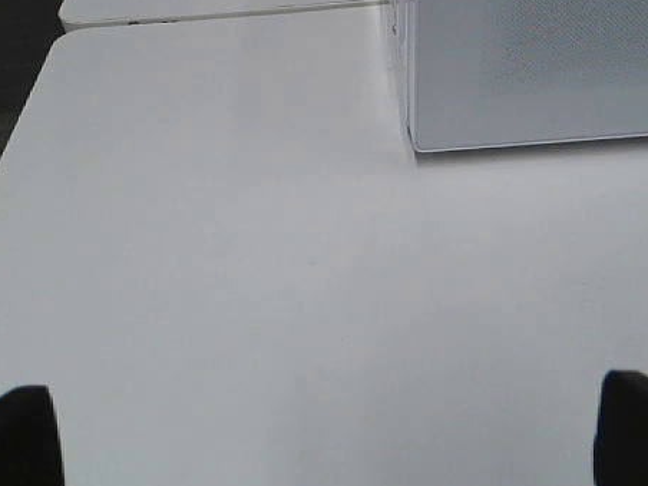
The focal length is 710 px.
Operator: Pixel (139, 235) is how far from pixel (333, 449)?
a) 4.7in
b) 8.8in
Robot: b)
Operator: How far does pixel (493, 284) lie from the point of view of this shot?
a) 18.0in
b) 5.5in
c) 8.1in
d) 12.1in
Robot: a)
Operator: Is pixel (118, 284) nearer than 11in to the camera or not?
a) No
b) Yes
Robot: a)
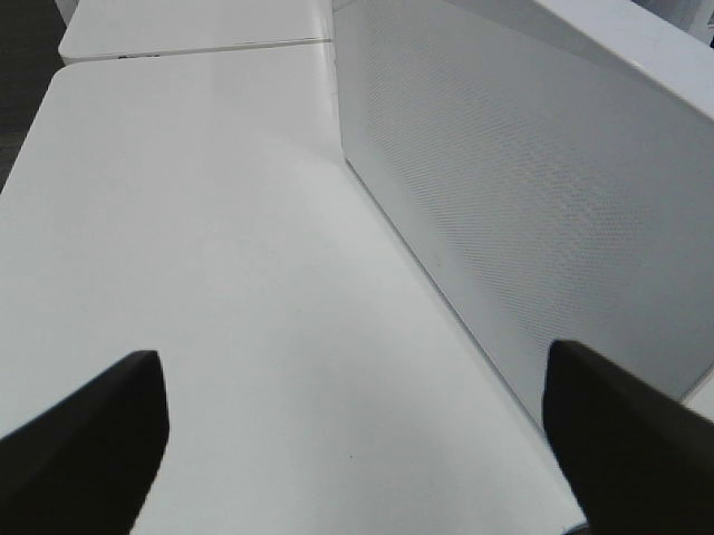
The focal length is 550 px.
Operator: Pixel (536, 382) is how far from pixel (522, 48)?
a) 7.9in
b) 13.5in
c) 23.2in
d) 4.6in
Robot: a)
Operator: How far does pixel (60, 324) lie from the point of view of this shot?
a) 8.4in
b) 16.8in
Robot: b)
Operator: Is pixel (235, 320) nearer than 30in to the camera or not?
a) Yes
b) No
Robot: a)
